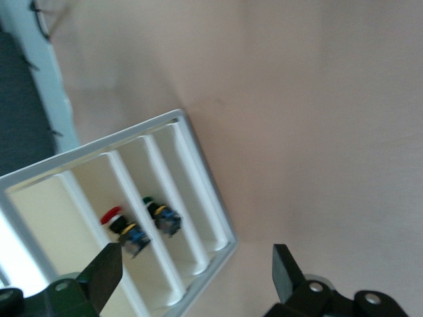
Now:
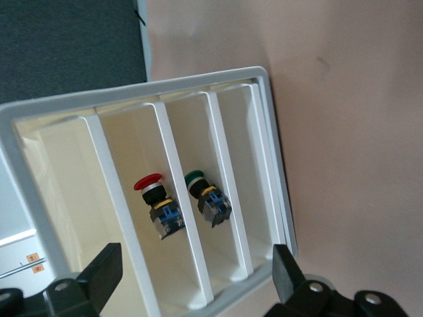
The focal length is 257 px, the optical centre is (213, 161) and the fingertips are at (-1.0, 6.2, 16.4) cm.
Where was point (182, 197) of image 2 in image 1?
[143, 218]
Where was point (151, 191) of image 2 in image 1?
[117, 221]
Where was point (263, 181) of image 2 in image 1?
[199, 192]
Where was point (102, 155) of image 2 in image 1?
[80, 199]
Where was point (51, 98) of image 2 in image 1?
[32, 165]
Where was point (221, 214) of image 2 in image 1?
[175, 225]
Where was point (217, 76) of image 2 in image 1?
[150, 122]
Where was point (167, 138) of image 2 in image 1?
[124, 176]
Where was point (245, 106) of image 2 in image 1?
[173, 140]
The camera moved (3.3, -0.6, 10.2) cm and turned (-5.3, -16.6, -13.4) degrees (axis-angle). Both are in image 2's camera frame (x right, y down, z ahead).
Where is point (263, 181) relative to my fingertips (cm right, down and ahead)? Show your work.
Match in image 1: (199, 192)
Lens distortion: small
With the camera's turn undone = (199, 192) rotated by (5.3, 16.6, 13.4) degrees = (270, 173)
Parallax in y = 173 - 181 = -8 px, too small to triangulate
Depth ~ 37.0 cm
Right of the camera = (x - centre x) * depth / focal length = (263 - 213) * 37.0 / 257 = 7.2 cm
Down from the camera = (y - centre y) * depth / focal length = (181 - 161) * 37.0 / 257 = 2.9 cm
Offset = (right, down, depth) - fingertips = (7.2, 2.9, 37.0) - (-1.0, 6.2, 16.4) = (8.2, -3.3, 20.6) cm
Is that point where the fingertips would close? no
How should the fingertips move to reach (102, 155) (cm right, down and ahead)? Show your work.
Match in image 1: (80, 199)
Lens distortion: small
With the camera's turn undone = (80, 199) rotated by (5.3, 16.6, 13.4) degrees = (162, 152)
Parallax in x = 162 - 102 = 60 px
Pixels from centre = 162 - 213 = -51 px
Depth = (focal length * move right - pixels from centre * move ahead) / parallax = (257 * 3.3 - (-51) * 10.2) / 60 = (848.1 - (-520.2)) / 60 = 1368.3 / 60 = 22.8 cm
Right of the camera ~ -10.0 cm
Down from the camera ~ -0.5 cm
Offset = (right, down, depth) - fingertips = (-10.0, -0.5, 22.8) - (-1.0, 6.2, 16.4) = (-9.0, -6.7, 6.4) cm
Is that point where the fingertips would close? no
